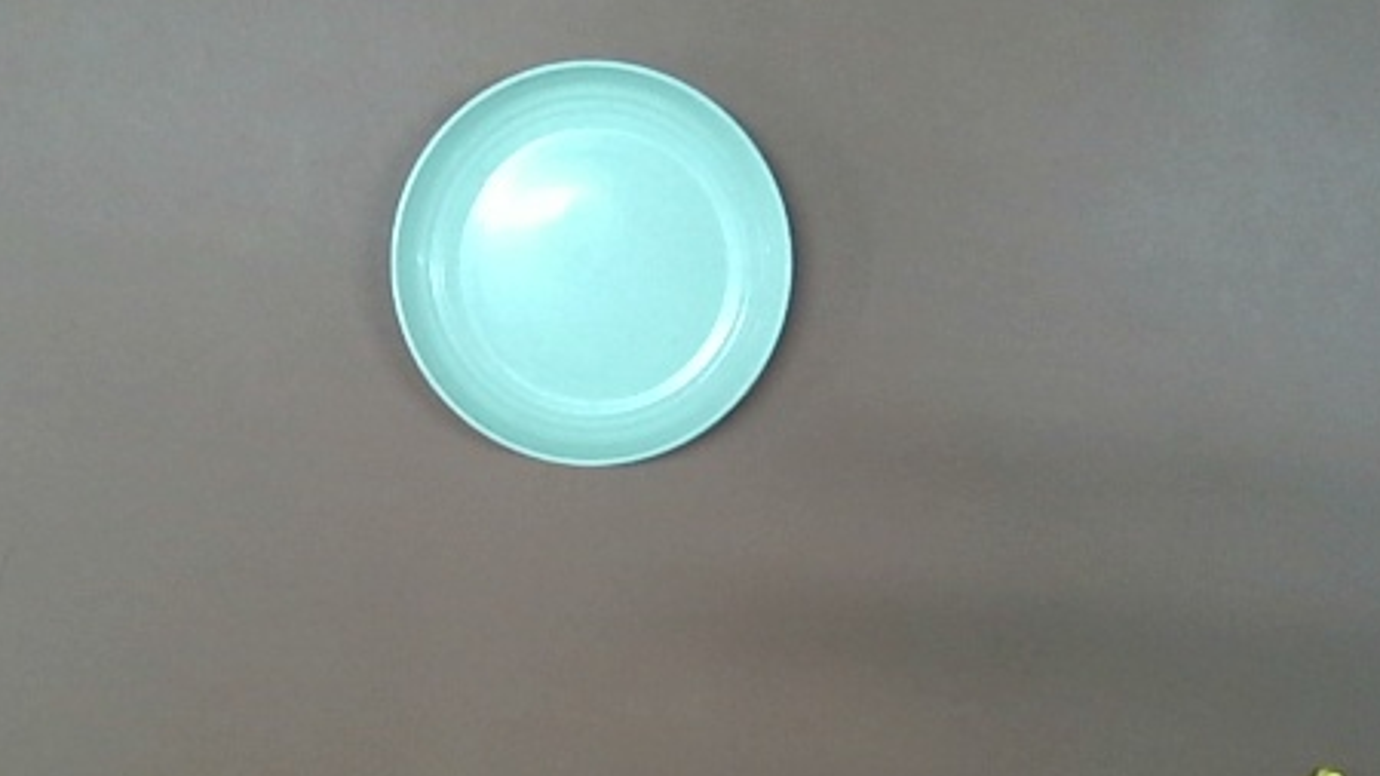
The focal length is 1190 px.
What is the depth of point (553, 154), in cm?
60.1
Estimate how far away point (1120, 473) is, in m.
0.62
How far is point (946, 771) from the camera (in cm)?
65.0
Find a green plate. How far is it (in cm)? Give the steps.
Position in the image: (590, 262)
Endpoints: (591, 62), (591, 467)
Span in the image = 467 − 62 = 405 px
Actual span ≈ 20.0 cm
Distance from the camera = focal length × actual span / span in the image = 1190 × 20.0 / 405 = 58.8 cm
